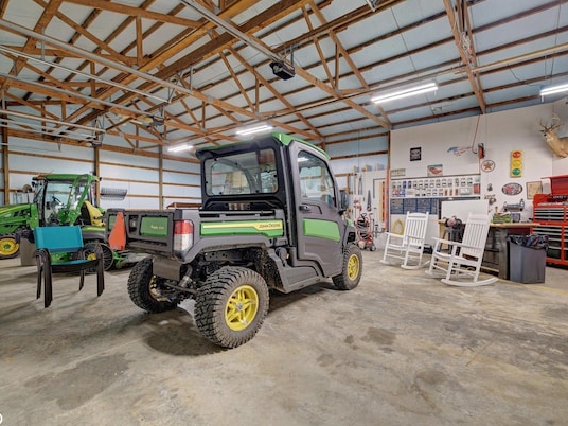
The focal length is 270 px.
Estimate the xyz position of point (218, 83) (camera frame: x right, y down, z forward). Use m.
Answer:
(-1.91, -3.87, 8.10)

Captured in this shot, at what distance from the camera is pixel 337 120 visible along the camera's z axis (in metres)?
9.64

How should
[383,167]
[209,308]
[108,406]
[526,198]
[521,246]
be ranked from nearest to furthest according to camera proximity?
[108,406]
[209,308]
[521,246]
[526,198]
[383,167]

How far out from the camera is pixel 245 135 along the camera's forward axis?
32.1ft

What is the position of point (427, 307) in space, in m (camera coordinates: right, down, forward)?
(1.71, 1.13, 3.06)

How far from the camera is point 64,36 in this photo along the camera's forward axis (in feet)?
19.6

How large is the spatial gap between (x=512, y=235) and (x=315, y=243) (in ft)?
12.2

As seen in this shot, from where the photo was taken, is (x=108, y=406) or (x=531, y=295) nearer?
(x=108, y=406)

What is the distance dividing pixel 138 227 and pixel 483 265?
18.4 ft

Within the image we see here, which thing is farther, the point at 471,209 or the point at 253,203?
the point at 471,209

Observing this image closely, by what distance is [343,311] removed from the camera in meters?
2.99

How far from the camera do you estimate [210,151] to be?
3.17 metres

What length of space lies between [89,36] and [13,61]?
2.96m

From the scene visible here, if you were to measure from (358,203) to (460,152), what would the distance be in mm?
3533

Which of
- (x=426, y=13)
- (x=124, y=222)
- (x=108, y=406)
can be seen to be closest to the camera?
(x=108, y=406)

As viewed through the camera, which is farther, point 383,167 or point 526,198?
point 383,167

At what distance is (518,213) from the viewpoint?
628 centimetres

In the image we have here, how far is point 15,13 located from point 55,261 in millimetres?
4371

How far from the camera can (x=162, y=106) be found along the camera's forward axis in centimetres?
801

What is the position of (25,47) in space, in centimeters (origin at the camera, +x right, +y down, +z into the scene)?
(-486, -314, 536)

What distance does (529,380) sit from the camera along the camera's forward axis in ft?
5.42

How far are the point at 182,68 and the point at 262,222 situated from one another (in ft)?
16.1

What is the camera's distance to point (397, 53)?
6068mm
